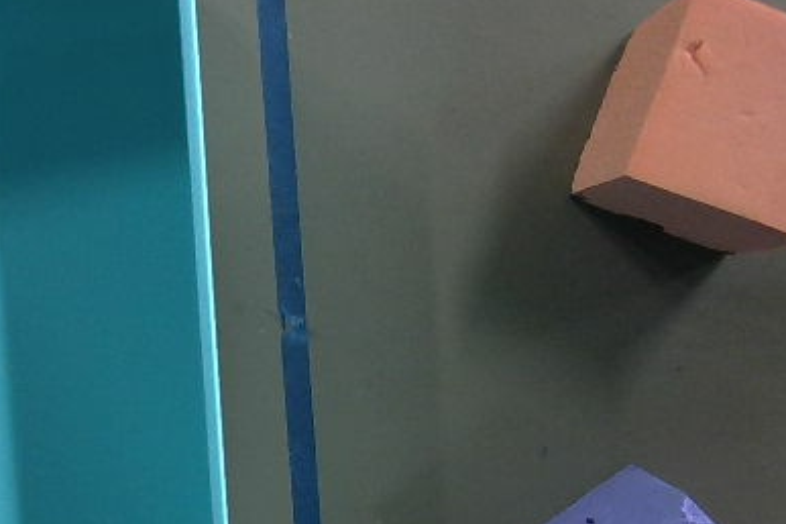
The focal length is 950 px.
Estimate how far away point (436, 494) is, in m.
0.350
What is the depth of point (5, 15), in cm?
33.5
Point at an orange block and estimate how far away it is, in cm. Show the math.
Location: (736, 109)
Endpoints: (686, 236), (775, 11)
Span in pixels = sqrt((775 - 686)**2 + (236 - 11)**2) = 242 px
Actual span ~ 7.5 cm
Distance from the camera = focal length * actual span / span in pixels = 950 * 7.5 / 242 = 29.4 cm
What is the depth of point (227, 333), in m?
0.345
